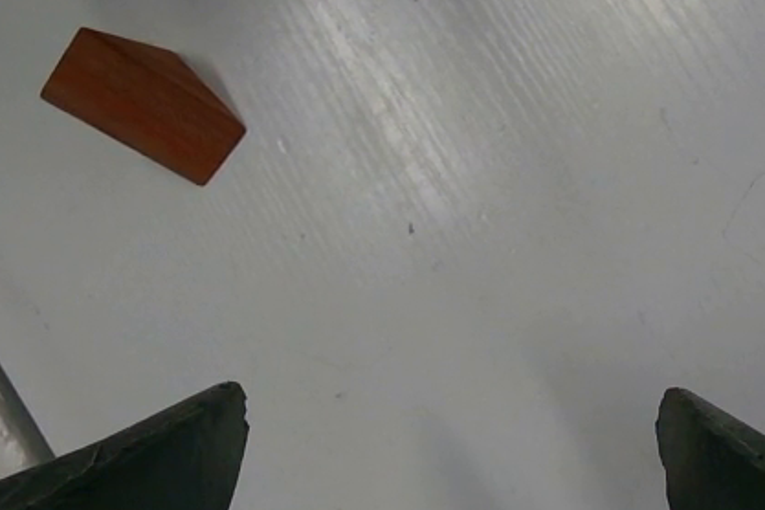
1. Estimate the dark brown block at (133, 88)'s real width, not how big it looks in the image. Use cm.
3.8
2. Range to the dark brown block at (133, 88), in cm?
23.7
